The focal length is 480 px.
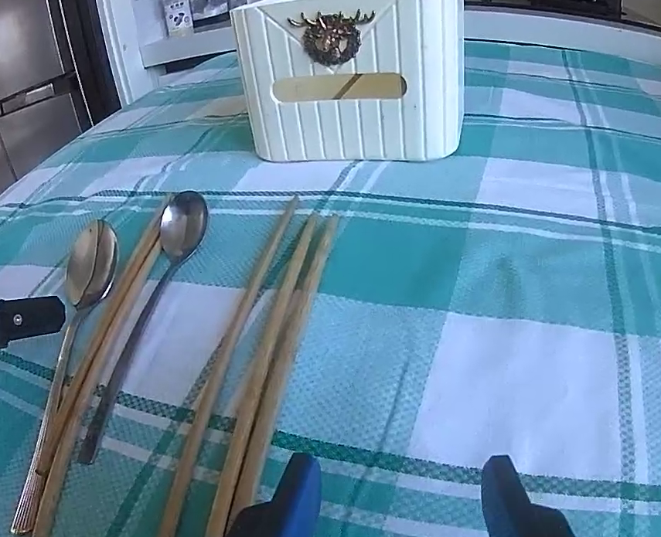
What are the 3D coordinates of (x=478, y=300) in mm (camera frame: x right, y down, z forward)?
(67, 14, 209)

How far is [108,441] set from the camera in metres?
0.175

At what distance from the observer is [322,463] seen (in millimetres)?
154

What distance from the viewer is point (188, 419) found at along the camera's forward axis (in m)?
0.179

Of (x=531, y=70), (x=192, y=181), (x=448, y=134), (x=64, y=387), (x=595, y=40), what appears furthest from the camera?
(x=595, y=40)

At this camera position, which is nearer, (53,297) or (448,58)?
(53,297)

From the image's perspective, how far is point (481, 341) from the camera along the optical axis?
0.189 metres

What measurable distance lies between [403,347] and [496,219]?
112mm

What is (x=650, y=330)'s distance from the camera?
0.580 feet

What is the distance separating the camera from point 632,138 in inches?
13.53

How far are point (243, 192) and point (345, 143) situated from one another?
0.265 feet

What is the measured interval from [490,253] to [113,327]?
0.659ft

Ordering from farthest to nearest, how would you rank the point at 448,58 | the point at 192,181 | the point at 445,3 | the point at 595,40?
1. the point at 595,40
2. the point at 192,181
3. the point at 448,58
4. the point at 445,3

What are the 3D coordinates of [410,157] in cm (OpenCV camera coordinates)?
(5.6, -8.1, 33.2)

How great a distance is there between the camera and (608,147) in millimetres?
329

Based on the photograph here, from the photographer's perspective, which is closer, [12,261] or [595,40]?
[12,261]

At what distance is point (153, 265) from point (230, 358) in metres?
0.107

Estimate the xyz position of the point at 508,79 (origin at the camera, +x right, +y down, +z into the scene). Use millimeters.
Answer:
(195, -225, 492)

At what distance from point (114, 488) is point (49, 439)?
0.050m

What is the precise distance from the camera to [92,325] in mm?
240

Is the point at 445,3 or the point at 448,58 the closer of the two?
the point at 445,3

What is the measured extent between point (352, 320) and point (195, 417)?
8.0 cm

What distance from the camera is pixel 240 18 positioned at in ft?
0.987
